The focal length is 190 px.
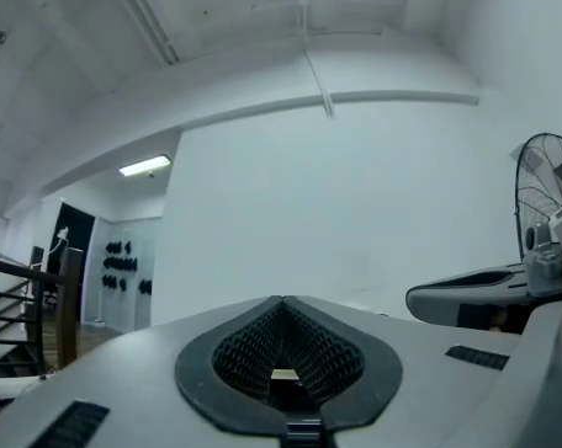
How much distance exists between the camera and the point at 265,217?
86.3 cm

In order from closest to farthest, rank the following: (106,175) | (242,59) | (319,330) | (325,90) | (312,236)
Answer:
(319,330) < (312,236) < (325,90) < (242,59) < (106,175)

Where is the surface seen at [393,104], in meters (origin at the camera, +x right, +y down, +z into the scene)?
(0.717, -0.738, 0.926)

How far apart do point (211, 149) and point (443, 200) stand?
4.241 feet

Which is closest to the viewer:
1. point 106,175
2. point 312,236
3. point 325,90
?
point 312,236

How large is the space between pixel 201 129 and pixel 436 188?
4.721 feet

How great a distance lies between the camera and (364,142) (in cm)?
88.7

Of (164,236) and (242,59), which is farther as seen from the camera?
(242,59)

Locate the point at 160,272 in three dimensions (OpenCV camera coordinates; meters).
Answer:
(-0.616, 0.263, 0.860)

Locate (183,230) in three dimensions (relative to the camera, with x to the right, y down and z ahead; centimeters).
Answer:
(-51.1, 4.3, 91.1)

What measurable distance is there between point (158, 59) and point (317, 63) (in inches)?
71.59

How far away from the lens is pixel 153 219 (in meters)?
2.839

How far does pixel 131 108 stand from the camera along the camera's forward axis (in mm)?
1324

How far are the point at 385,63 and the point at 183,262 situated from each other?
190.3cm

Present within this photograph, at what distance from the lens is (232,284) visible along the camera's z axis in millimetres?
797

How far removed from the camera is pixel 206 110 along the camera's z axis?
3.626 ft

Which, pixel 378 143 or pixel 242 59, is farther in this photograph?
pixel 242 59

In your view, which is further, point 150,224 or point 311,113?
point 150,224

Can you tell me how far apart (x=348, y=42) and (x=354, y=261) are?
5.918 ft

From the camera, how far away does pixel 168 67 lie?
1479 mm

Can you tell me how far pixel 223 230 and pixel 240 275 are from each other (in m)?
0.228

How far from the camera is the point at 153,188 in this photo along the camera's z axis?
9.168ft

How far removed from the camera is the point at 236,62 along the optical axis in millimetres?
1262
